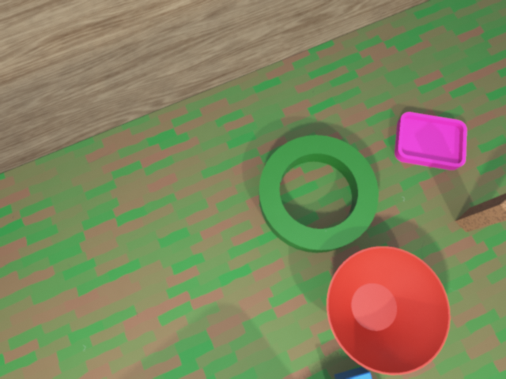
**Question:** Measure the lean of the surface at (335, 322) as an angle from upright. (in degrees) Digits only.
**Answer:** 33

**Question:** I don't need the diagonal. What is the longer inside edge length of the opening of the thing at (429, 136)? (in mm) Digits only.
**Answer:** 62

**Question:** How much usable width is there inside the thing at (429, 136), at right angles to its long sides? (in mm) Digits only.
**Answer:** 46

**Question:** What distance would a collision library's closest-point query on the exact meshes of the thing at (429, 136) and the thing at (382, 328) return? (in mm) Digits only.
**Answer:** 105

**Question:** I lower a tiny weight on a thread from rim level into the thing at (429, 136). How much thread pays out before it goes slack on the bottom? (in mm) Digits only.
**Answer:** 8

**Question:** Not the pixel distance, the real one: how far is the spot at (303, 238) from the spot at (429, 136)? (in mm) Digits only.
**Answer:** 181

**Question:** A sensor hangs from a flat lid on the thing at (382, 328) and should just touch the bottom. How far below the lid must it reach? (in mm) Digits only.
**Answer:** 39

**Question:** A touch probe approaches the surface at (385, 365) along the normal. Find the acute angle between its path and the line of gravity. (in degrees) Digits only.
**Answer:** 58

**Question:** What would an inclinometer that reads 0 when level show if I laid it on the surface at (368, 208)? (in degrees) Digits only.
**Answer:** 0

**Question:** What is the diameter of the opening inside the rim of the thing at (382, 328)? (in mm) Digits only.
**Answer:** 101

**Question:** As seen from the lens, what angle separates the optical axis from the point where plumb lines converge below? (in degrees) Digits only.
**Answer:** 16

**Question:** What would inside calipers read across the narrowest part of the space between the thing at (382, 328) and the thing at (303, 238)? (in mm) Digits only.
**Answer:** 17

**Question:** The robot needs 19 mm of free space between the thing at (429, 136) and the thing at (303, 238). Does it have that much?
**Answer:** Yes.

